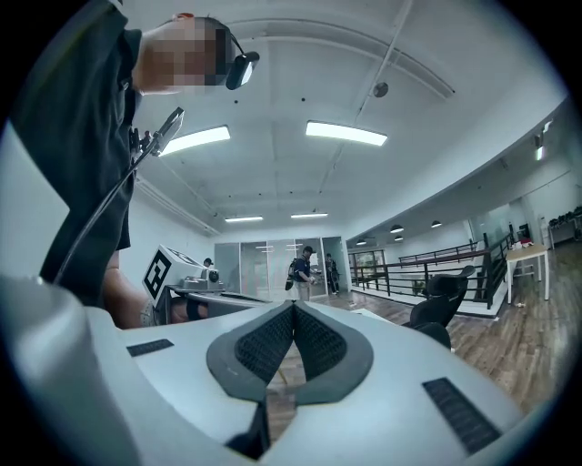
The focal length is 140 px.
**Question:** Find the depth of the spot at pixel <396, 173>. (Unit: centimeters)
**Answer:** 271.4 cm

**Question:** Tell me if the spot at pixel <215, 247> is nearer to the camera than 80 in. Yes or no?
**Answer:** No

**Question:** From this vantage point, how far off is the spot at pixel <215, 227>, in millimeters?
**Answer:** 5068 mm

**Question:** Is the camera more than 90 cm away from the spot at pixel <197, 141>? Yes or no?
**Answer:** Yes

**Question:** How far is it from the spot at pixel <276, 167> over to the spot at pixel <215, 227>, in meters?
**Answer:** 3.574 m

